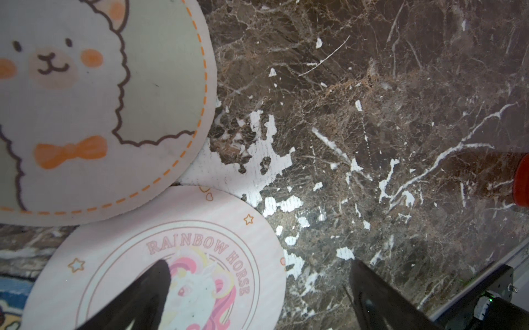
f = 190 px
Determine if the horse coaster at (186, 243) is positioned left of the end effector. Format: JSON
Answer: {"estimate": true}
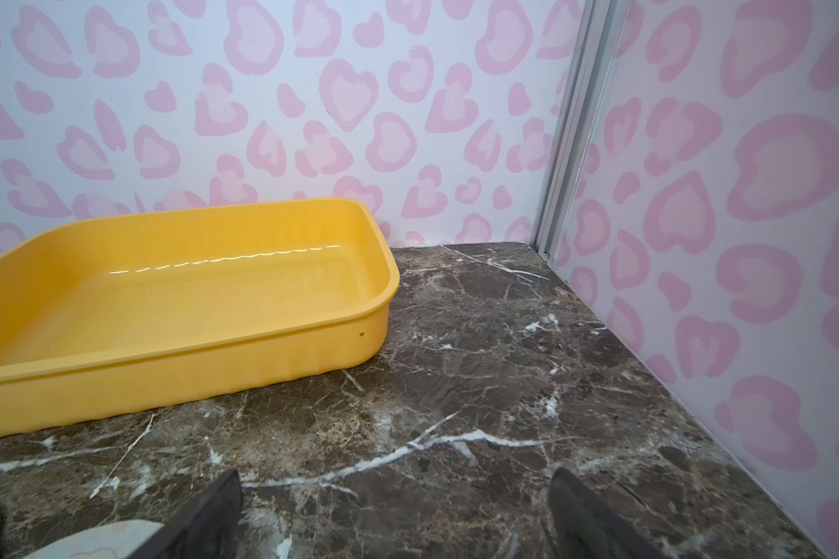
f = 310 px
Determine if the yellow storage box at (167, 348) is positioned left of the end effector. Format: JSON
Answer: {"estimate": true}
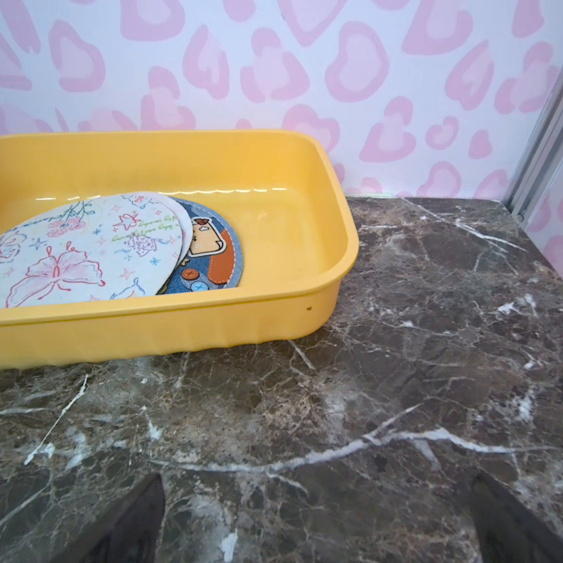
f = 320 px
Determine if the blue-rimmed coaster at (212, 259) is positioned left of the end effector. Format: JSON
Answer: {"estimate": true}
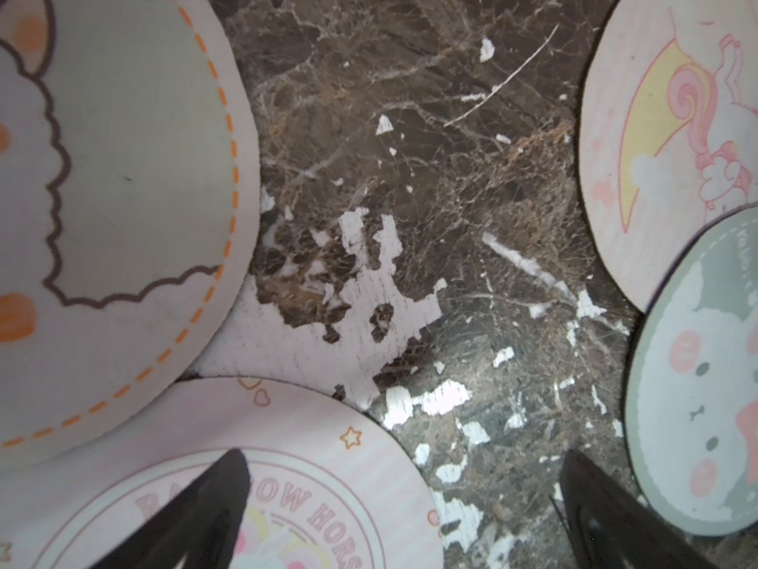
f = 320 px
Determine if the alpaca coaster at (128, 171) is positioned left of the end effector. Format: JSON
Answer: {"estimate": true}
